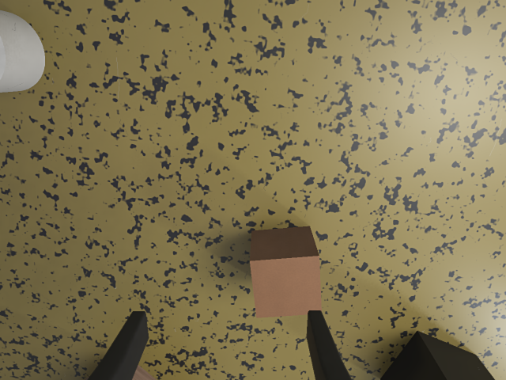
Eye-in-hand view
In the wrist camera's image, what's the vertical gap between the spot at 354,133 and the gripper's pointing direction (centimetres)? Reply in plain English.
In the tool frame, the up-or-down offset from the tool line to the spot at 354,133 is 6.0 centimeters up.
Going 19 centimeters along the direction the fingers point: short of the spot at 189,248 still? (yes/no)
No.
Measure the gap from the fingertips to the block at 285,271. (in centimetres) Reply in plain English.
The block at 285,271 is located 6.1 centimeters from the end effector's fingertips.
Determine how far the end effector tips are from the spot at 458,288. (in centimetres) Reply in plain English.
The spot at 458,288 sits 17.8 centimeters from the gripper's fingertips.
remaining fingertip advance to the spot at 354,133 (centimetres)? Reply in plain English.
In the gripper's forward direction, the gap from the tips to the spot at 354,133 measures 8.9 centimeters.
